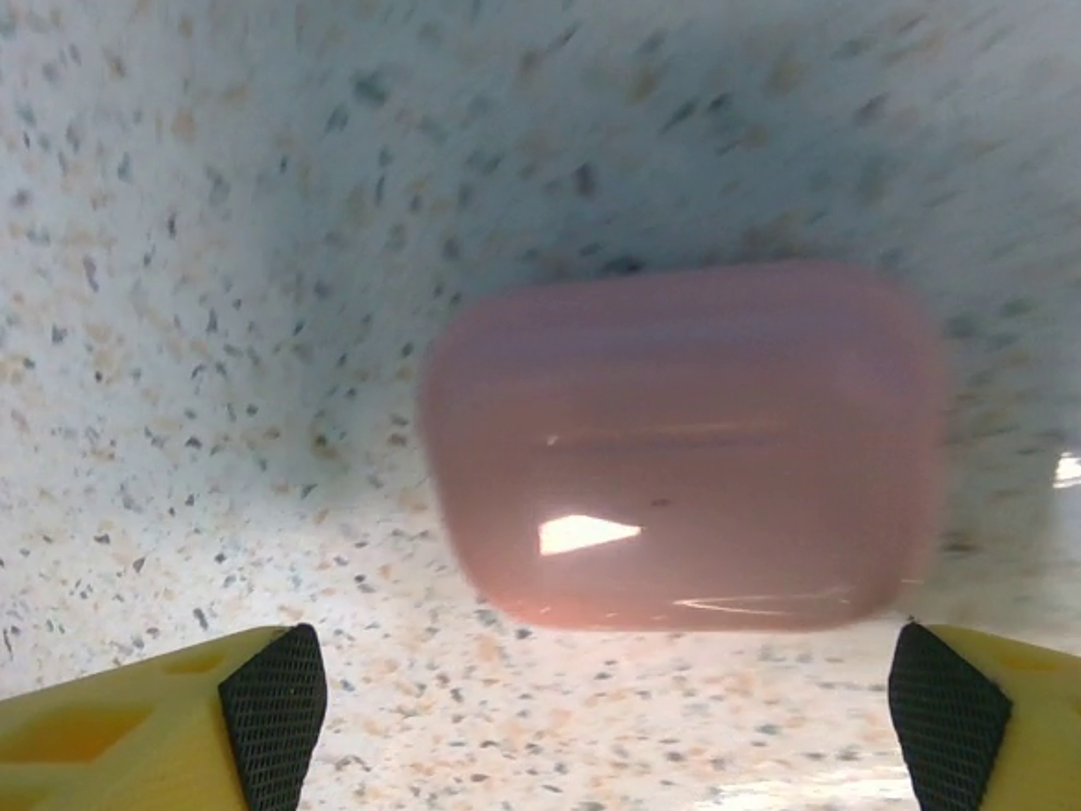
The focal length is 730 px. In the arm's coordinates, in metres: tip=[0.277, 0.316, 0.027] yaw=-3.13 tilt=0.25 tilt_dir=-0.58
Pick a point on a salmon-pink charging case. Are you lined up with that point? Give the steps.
Salmon-pink charging case: pixel (692, 451)
Spot straight below the gripper: (624, 600)
Gap right in the image ~ 0.009 m
Gap up in the image ~ 0.026 m
Image right, in the arm's axes = (cos(yaw), sin(yaw)) = (cos(-3.13), sin(-3.13)) = (-1.000, -0.012)
Image up, in the arm's axes = (-sin(yaw), cos(yaw)) = (0.012, -1.000)
Move = gap right * image right + gap up * image up = 0.009 * (-1.000, -0.012) + 0.026 * (0.012, -1.000) = (-0.009, -0.026) m
Target = tip + move = (0.277, 0.316) + (-0.009, -0.026) = (0.268, 0.290) m
Length of the move = sqrt((-0.009)**2 + (-0.026)**2) = 0.028 m
Lined up (within 0.02 m)? 0.028 >= 0.02, so no
